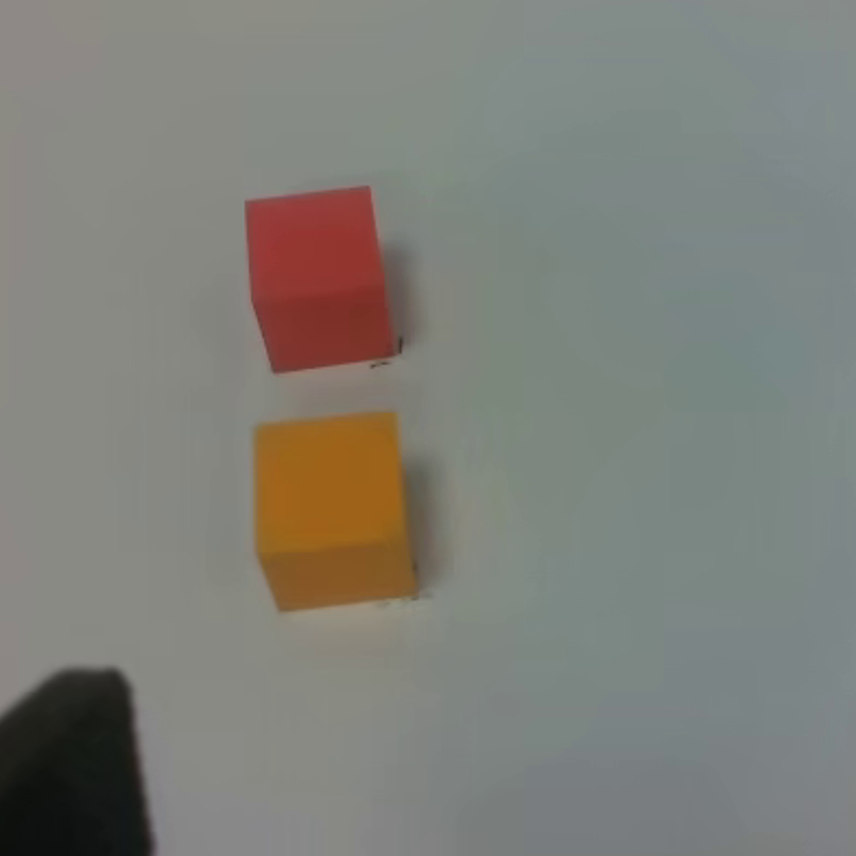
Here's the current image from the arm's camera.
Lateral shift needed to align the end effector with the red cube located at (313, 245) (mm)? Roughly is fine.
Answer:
67 to the left
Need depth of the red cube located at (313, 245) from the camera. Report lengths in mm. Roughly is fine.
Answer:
403
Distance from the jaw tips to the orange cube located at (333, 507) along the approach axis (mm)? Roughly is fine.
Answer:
216
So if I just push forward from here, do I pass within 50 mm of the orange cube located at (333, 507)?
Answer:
No
